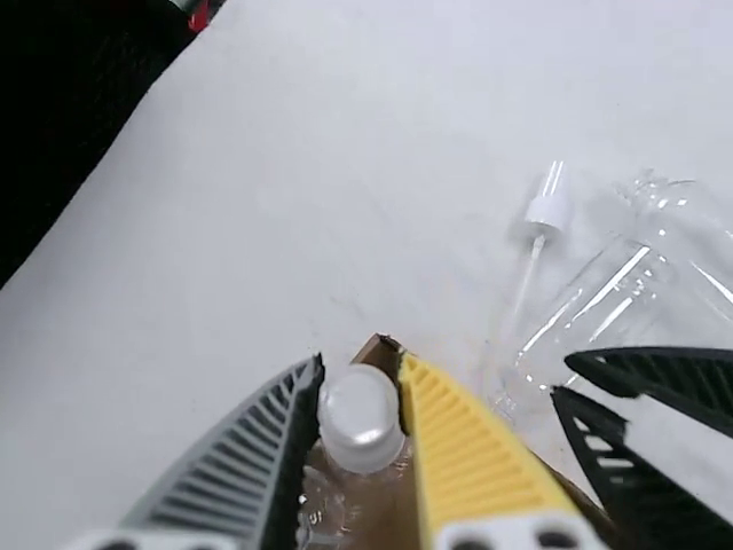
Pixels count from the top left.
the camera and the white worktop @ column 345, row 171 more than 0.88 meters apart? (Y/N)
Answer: N
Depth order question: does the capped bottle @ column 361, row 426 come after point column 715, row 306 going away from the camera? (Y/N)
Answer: N
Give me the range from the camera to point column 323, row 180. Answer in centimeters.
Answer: About 35.9 centimeters from the camera.
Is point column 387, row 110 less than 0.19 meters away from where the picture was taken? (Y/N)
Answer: N
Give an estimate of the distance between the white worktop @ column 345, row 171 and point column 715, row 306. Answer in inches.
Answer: About 9.3 inches apart.
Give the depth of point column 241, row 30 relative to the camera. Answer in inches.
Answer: The camera is 16.5 inches from point column 241, row 30.
